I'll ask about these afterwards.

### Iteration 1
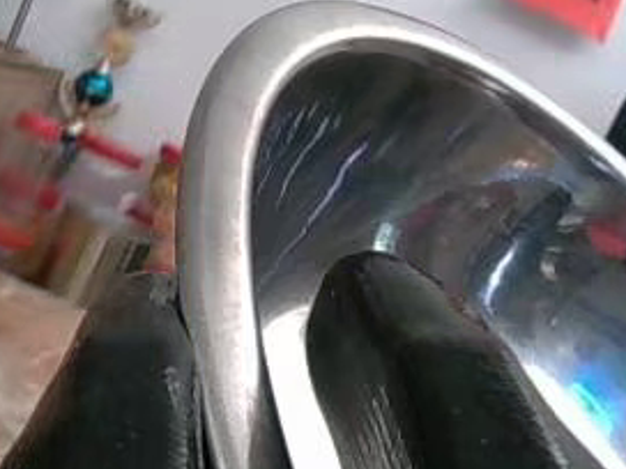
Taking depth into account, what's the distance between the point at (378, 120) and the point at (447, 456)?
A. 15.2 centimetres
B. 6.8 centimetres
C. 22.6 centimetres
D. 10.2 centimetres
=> D
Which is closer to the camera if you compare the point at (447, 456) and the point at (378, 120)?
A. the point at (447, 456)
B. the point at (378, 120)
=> A
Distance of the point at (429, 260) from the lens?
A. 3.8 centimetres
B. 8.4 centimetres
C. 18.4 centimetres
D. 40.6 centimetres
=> C
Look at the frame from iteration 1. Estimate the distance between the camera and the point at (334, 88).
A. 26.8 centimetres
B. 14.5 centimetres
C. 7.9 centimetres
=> B

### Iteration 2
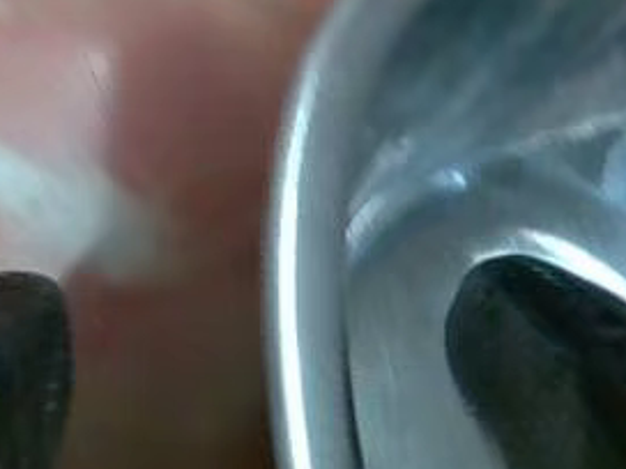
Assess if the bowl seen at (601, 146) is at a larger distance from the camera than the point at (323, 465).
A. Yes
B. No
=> A
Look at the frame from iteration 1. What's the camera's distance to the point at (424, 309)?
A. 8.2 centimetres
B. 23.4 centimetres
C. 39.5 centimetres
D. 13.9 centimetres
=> A
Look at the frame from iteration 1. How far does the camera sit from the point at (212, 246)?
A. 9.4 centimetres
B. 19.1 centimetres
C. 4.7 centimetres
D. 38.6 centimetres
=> A
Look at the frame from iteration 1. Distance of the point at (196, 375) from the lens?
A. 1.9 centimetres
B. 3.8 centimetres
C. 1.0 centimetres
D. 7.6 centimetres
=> D
